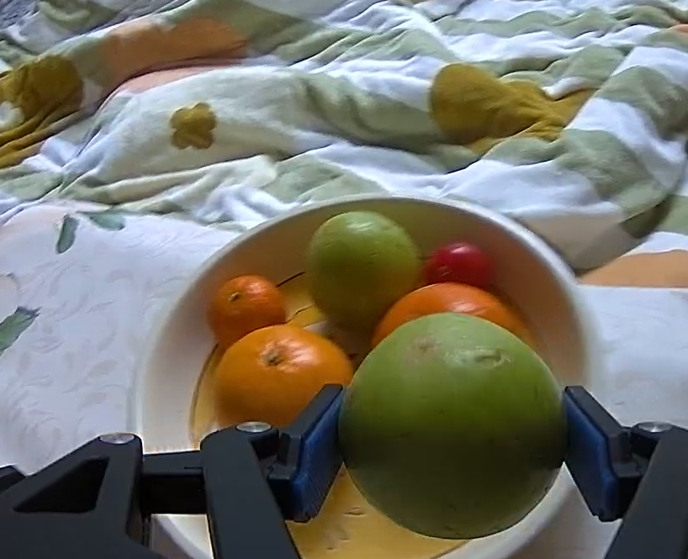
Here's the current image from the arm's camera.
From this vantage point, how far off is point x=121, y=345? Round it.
32 cm
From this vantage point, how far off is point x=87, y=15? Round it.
98 cm
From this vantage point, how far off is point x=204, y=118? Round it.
73 cm
